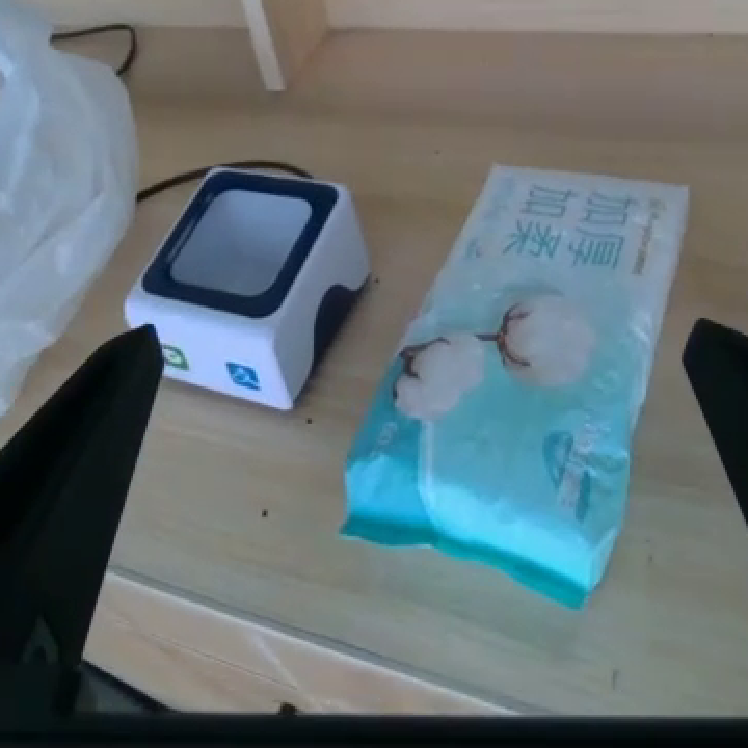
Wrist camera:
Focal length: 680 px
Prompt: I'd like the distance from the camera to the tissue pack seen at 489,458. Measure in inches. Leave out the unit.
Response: 10.2

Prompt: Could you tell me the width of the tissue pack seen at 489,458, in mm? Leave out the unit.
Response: 105

